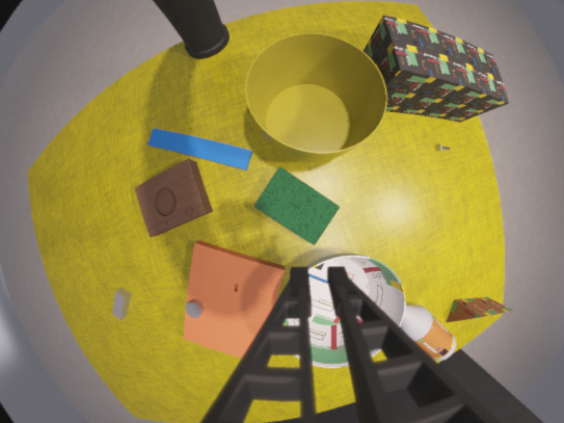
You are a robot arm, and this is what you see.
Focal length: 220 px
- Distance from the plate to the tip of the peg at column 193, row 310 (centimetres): 1.5
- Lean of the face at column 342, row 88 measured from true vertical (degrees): 10
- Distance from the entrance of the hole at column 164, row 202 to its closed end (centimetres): 1.1
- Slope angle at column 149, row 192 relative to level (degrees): 1
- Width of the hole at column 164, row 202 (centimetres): 4.4
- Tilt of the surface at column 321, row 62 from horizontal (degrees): 85
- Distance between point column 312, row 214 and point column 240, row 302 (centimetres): 18.4
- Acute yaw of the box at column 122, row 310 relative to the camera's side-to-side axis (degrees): 61
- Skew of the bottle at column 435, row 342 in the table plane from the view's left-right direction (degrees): 41
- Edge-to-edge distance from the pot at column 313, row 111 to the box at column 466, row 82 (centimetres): 1.9
